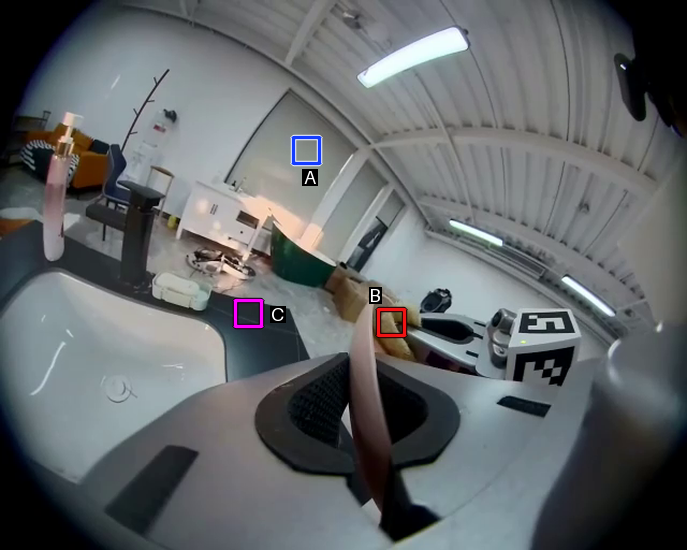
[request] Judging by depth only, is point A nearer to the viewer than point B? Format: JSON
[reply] {"estimate": false}
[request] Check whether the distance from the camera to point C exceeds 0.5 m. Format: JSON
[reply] {"estimate": false}
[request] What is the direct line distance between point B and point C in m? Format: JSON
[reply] {"estimate_m": 0.34}
